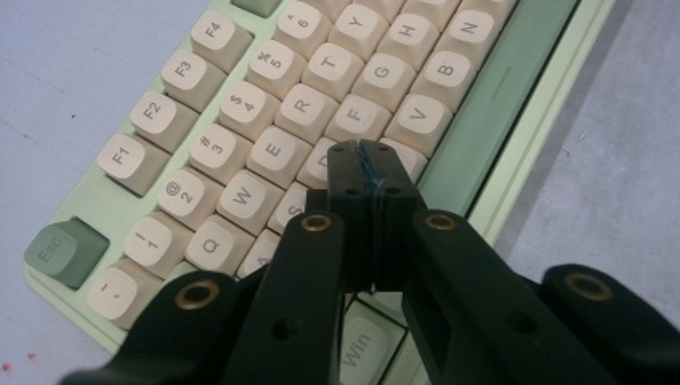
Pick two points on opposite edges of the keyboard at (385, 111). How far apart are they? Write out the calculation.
Physical span ≈ 19.7 cm
Edge pixels: (63, 204), (585, 55)
Span in the image = sqrt((585 - 63)^2 + (204 - 55)^2) = 543 px
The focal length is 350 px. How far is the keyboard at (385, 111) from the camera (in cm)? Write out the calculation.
Depth = focal length * physical span / span in the image = 350 * 19.7 / 543 = 12.7 cm
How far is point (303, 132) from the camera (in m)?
0.120
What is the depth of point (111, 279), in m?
0.111
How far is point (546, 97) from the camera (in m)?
0.118
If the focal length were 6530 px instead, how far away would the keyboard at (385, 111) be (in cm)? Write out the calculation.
Depth = focal length * physical span / span in the image = 6530 * 19.7 / 543 = 236.9 cm
